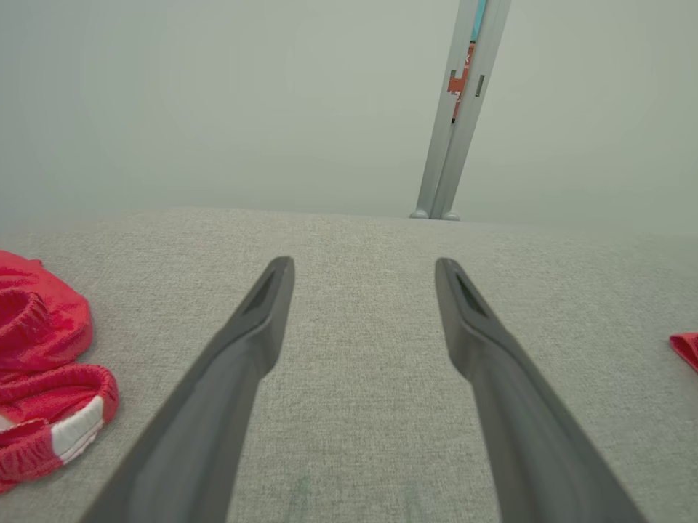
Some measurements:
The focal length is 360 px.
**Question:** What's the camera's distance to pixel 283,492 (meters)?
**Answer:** roughly 0.158 m

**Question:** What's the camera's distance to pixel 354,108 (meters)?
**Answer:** roughly 0.600 m

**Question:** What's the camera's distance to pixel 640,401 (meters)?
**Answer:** roughly 0.211 m

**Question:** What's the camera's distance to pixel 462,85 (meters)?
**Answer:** roughly 0.590 m

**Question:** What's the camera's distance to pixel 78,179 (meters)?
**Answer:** roughly 0.642 m

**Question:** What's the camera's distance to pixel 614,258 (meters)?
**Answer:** roughly 0.364 m

